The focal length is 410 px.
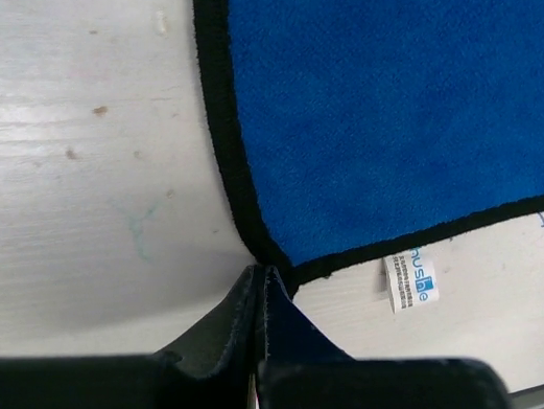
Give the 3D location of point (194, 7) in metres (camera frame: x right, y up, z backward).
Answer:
(-0.020, 0.051, -0.106)

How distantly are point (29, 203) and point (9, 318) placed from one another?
4.4cm

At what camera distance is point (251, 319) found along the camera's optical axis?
0.313ft

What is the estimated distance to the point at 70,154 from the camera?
116 mm

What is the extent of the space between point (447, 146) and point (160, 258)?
0.109 metres

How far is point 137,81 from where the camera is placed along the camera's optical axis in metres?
0.111

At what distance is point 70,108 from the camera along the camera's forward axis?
110mm

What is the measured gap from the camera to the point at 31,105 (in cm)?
10.8

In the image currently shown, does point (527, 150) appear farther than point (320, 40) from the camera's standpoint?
Yes

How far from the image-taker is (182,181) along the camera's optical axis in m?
0.128

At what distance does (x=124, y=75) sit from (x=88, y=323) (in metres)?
0.087

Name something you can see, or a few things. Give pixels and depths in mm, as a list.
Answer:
- white label (410, 278): 175 mm

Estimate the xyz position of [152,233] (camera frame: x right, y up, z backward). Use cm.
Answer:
(-3.9, -1.0, -13.4)

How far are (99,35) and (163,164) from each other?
38 mm

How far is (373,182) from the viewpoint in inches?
5.70

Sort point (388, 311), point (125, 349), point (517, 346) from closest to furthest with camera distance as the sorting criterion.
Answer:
point (125, 349) < point (388, 311) < point (517, 346)

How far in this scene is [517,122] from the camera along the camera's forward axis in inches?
5.83

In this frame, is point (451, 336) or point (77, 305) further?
point (451, 336)
